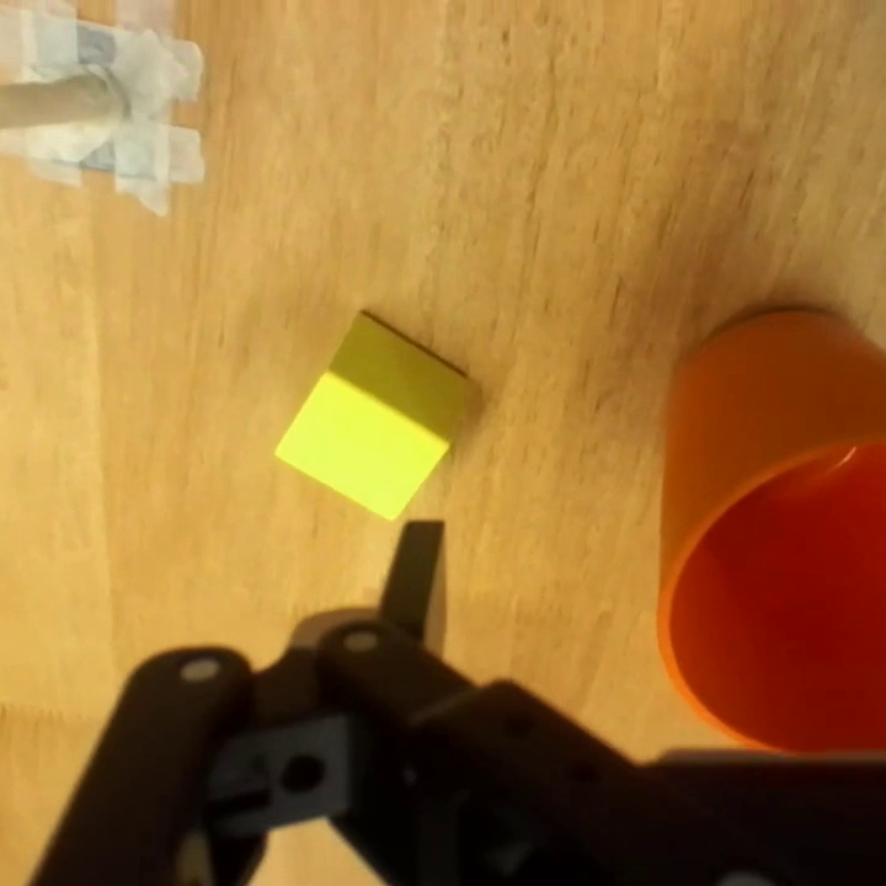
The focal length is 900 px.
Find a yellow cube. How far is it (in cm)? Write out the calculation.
Pixel: (382, 414)
Endpoints: (336, 490), (423, 349)
Apparent size = sqrt((423 - 336)^2 + (490 - 349)^2) = 166 px
True size: about 4.1 cm
Distance = focal length * true size / apparent size = 900 * 4.1 / 166 = 22.2 cm
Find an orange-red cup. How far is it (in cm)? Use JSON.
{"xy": [814, 570], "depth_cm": 22.2}
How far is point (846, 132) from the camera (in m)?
0.201
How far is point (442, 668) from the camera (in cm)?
11.0
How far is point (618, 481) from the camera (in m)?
0.250
